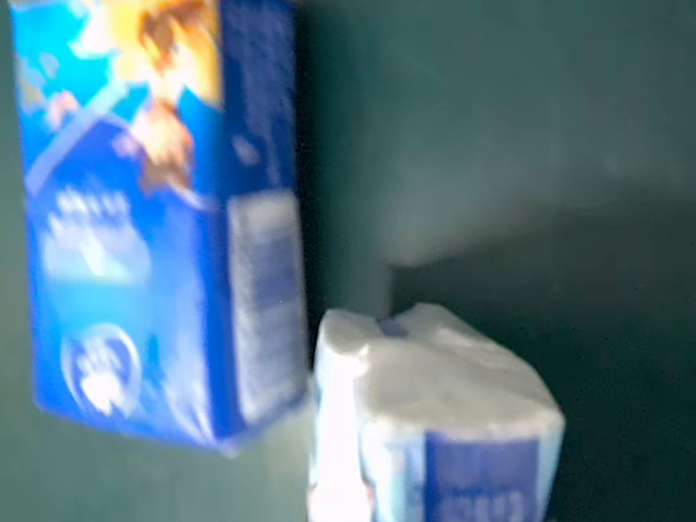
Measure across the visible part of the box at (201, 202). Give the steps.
Actual size ~ 4.9 cm
Endpoints: (26, 210), (296, 199)
Apparent size = sqrt((296 - 26)**2 + (210 - 199)**2) = 270 px
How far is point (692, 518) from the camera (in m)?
0.11
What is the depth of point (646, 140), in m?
0.11
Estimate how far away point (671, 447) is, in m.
0.11
